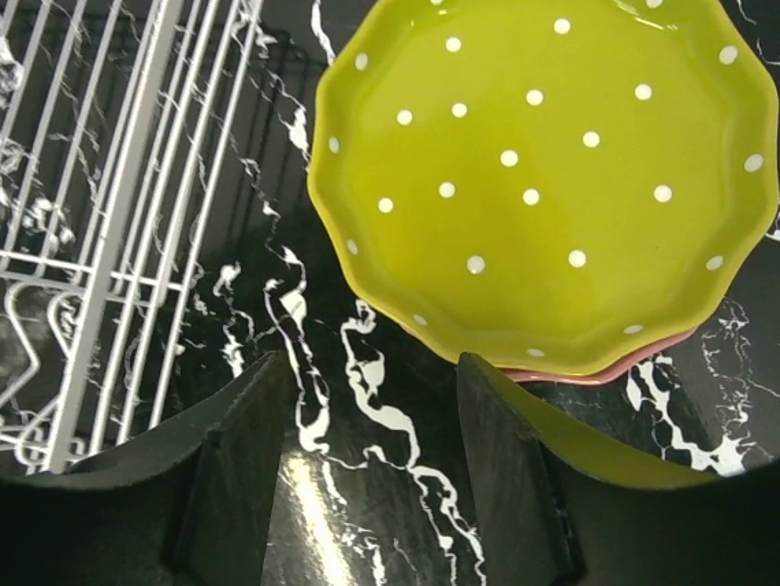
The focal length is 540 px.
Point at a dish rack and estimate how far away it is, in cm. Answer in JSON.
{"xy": [71, 167], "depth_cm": 36.6}
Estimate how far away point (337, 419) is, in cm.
30.5
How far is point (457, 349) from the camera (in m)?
0.222
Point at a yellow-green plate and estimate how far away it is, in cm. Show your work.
Pixel: (550, 167)
Opposite edges: (308, 170), (776, 170)
Size in the image = 776 − 308 = 468 px
Physical size ≈ 19.4 cm
Distance = focal length × physical size ÷ size in the image = 540 × 19.4 ÷ 468 = 22.4 cm
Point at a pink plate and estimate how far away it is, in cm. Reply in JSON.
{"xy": [601, 375], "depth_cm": 21.6}
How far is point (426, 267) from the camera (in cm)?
23.8
